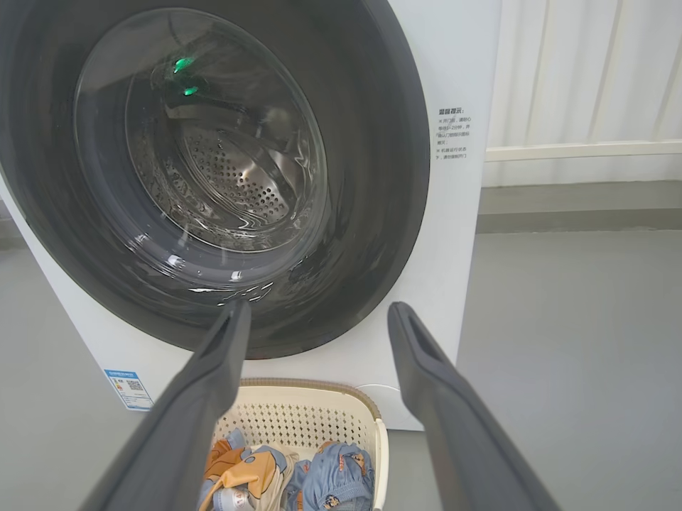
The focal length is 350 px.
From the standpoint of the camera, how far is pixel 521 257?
1.077m

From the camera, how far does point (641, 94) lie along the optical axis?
115.3 centimetres

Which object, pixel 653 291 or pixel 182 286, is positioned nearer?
pixel 182 286

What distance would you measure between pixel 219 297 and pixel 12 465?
0.560 m

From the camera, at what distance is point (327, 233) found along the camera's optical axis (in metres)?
0.385

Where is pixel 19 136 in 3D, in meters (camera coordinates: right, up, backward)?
(-0.357, 0.134, -0.358)

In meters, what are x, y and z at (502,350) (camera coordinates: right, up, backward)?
(0.338, -0.203, -0.754)

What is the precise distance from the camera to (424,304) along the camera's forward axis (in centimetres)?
44.1

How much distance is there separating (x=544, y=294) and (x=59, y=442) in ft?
3.684

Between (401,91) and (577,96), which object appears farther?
(577,96)

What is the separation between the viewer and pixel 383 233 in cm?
34.9

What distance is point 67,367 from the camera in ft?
2.476

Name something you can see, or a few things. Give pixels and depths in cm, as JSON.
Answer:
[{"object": "door", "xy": [379, 177], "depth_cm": 32.9}, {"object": "basket", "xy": [309, 397], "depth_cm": 52.5}]

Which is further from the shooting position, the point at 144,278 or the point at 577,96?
the point at 577,96

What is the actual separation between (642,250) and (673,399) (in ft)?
1.924

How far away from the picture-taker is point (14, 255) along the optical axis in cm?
134.1

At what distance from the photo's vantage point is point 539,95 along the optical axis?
1195 millimetres

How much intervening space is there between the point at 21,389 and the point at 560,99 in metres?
1.713
